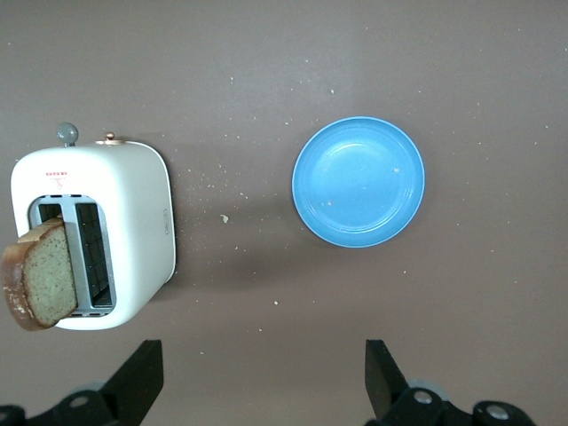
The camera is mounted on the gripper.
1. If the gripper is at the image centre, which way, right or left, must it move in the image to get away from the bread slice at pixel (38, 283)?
right
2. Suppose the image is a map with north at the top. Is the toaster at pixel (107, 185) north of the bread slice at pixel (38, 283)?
yes
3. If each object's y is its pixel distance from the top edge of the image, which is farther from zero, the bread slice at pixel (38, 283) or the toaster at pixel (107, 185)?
the bread slice
